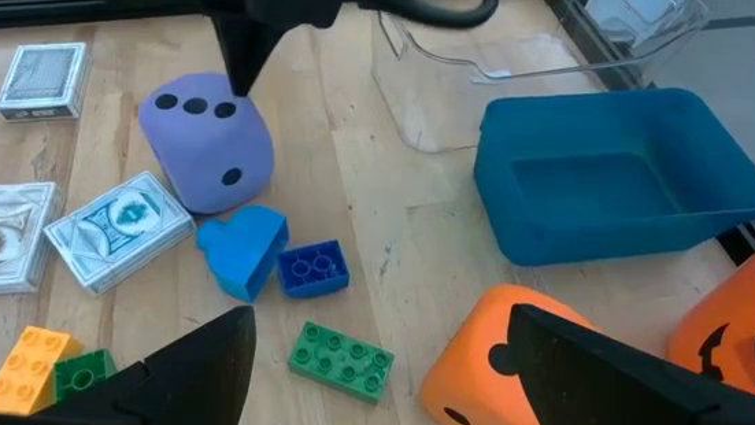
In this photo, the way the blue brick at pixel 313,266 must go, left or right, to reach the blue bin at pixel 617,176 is right.
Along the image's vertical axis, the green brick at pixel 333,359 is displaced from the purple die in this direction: down.
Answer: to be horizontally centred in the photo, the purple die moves right.
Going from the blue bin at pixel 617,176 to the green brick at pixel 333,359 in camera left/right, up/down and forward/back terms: 25.7 cm left, 13.8 cm down and 11.2 cm back.
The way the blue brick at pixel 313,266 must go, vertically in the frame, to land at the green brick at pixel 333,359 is down.
